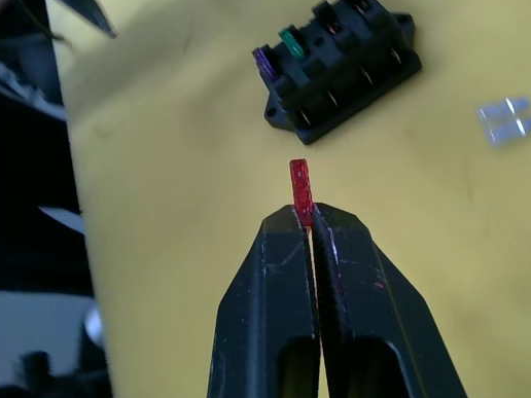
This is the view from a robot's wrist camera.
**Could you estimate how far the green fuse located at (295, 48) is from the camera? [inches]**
approximately 7.2 inches

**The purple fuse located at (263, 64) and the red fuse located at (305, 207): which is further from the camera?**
the purple fuse

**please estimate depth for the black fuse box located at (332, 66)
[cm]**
approximately 17.7 centimeters

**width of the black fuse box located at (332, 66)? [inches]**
approximately 1.8 inches

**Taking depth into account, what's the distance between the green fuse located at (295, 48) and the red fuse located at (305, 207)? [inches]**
approximately 4.2 inches

